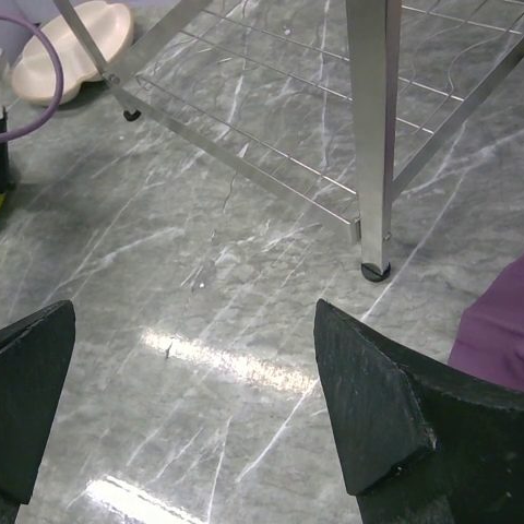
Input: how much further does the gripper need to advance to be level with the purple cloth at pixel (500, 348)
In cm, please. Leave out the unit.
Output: 6.3
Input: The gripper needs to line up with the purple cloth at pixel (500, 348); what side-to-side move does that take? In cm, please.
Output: right by 21.1
